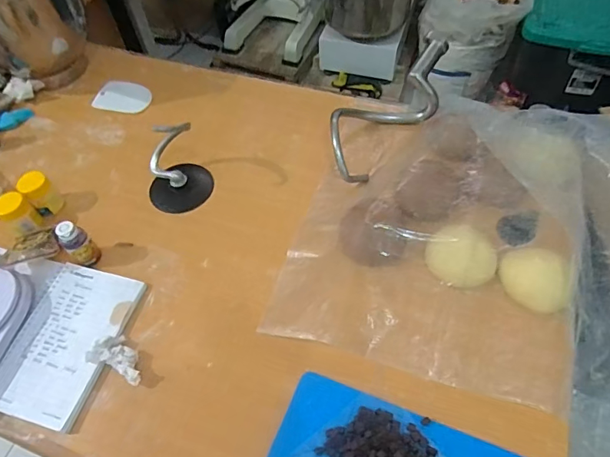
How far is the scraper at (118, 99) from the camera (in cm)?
90.8
